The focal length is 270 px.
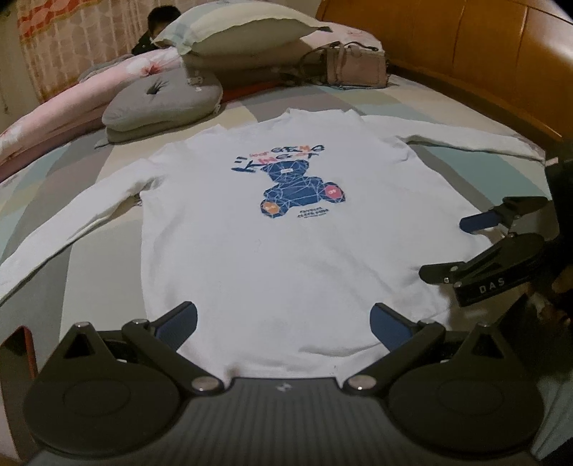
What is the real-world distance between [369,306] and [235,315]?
0.111 meters

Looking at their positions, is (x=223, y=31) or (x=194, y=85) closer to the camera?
(x=223, y=31)

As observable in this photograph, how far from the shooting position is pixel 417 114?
55.3 centimetres

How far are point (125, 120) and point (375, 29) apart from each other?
1.186 meters

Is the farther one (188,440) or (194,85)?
(194,85)

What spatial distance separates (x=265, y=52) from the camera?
694 millimetres

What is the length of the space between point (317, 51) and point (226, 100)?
0.364m

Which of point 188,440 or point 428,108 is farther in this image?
point 428,108

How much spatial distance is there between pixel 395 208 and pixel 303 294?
159mm

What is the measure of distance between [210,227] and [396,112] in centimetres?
53.5

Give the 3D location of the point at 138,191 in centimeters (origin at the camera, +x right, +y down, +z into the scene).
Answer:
(-21.2, -7.2, 34.5)

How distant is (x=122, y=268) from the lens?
25.3cm

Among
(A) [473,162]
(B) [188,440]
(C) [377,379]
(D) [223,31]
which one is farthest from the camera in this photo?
(D) [223,31]

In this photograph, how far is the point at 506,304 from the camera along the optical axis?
0.195 m

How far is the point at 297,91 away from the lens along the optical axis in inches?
26.65

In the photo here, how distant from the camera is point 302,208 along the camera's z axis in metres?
0.303

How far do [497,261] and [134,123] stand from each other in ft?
2.200

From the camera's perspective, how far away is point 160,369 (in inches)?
2.58

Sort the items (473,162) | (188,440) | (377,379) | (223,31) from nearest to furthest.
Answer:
(188,440) → (377,379) → (473,162) → (223,31)

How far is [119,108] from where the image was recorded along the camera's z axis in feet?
1.622

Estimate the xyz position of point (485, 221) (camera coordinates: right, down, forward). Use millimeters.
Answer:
(231, -22, 241)

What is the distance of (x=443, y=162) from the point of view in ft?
1.231

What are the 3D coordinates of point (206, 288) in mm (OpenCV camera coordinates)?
(-70, 43, 232)
